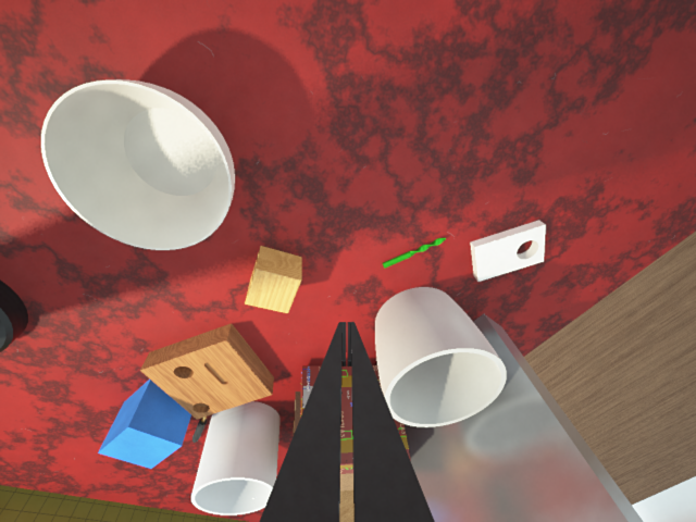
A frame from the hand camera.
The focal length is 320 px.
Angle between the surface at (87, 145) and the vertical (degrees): 23 degrees
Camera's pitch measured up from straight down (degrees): 33 degrees
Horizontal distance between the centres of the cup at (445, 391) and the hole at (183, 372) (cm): 22.6 cm
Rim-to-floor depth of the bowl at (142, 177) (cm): 4.6 cm
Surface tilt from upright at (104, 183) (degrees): 24 degrees
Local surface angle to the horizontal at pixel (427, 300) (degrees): 82 degrees
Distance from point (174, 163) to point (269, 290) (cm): 10.9 cm
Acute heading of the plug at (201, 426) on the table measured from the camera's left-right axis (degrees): 64 degrees
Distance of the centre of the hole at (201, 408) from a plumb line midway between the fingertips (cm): 23.0 cm
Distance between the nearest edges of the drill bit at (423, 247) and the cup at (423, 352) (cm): 3.5 cm
